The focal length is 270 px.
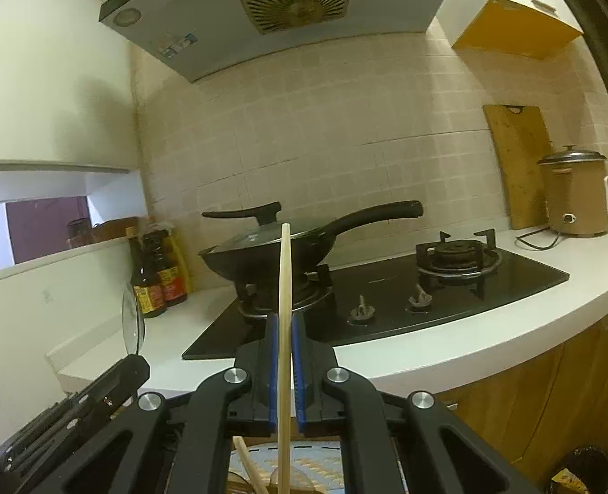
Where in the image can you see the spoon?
[132, 319]

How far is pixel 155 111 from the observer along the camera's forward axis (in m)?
0.85

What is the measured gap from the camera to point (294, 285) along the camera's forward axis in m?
0.60

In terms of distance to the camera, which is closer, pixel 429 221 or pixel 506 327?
pixel 506 327

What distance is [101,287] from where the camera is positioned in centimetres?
60.7

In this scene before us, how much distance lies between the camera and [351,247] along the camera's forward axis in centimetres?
87.4

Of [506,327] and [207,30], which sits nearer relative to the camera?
[506,327]

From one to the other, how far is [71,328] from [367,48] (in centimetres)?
122.5

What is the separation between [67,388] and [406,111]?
122.0 centimetres

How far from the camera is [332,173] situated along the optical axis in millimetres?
842

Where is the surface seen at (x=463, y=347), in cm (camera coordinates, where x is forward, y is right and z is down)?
(29.0, 20.5, 12.5)

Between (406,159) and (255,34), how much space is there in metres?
0.64

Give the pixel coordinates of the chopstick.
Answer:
[285,323]

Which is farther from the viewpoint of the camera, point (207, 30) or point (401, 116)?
point (401, 116)

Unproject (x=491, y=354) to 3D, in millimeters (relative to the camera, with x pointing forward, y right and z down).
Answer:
(270, 242, 133)

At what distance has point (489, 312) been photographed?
34.4 cm

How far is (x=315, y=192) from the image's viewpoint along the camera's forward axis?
33.75 inches

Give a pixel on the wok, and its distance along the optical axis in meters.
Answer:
(260,256), 0.484 meters

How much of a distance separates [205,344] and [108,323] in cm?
38.3

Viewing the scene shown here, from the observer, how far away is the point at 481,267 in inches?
19.22
